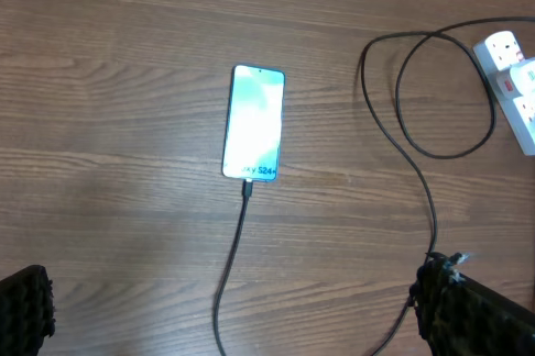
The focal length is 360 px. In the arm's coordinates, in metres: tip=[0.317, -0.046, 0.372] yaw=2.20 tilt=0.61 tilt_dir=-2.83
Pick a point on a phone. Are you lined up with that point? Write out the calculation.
Phone: at (253, 131)
Going straight down, the gripper lands at: (160, 218)
Offset right in the image ≈ 0.122 m
Offset up in the image ≈ 0.118 m
Image right, in the arm's axes = (cos(yaw), sin(yaw)) = (cos(2.20), sin(2.20)) = (-0.589, 0.808)
Image up, in the arm's axes = (-sin(yaw), cos(yaw)) = (-0.808, -0.589)
Move = offset right · image right + offset up · image up = 0.122 · (-0.589, 0.808) + 0.118 · (-0.808, -0.589) = (-0.167, 0.029) m
Goal = tip + move = (0.317, -0.046) + (-0.167, 0.029) = (0.150, -0.017) m
Length of the move = √((-0.167)² + 0.029²) = 0.169 m
Lined up (within 0.02 m)? 0.169 ≥ 0.02, so no
